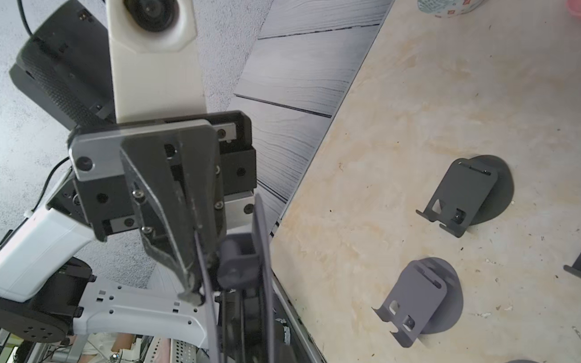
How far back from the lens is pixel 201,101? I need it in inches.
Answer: 5.8 in.
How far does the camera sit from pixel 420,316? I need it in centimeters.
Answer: 34.1 cm.
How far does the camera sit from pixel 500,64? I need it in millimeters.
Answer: 394 mm.
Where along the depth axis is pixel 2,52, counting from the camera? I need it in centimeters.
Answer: 49.7 cm.
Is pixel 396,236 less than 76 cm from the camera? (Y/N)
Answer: Y.
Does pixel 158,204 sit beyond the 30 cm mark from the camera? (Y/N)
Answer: N.
